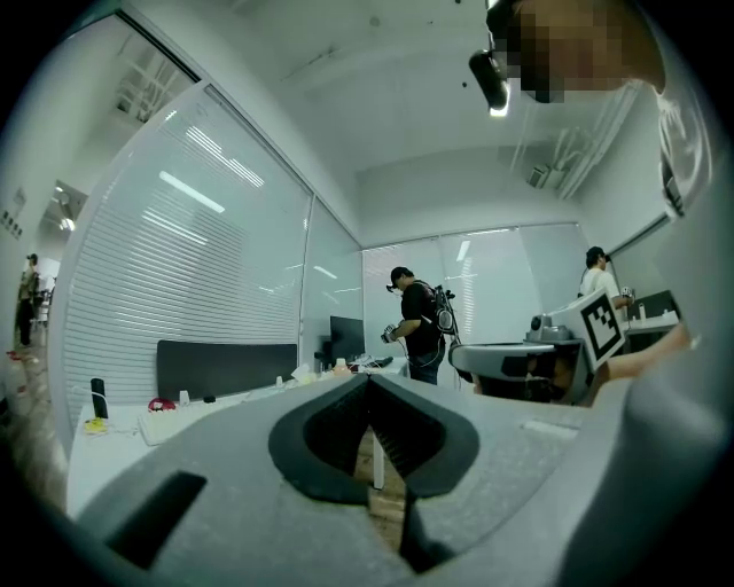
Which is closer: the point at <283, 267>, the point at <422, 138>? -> point at <283, 267>
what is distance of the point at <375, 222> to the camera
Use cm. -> 271
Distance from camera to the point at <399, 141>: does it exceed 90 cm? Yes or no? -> Yes
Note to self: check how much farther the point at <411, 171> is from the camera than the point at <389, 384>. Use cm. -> 257
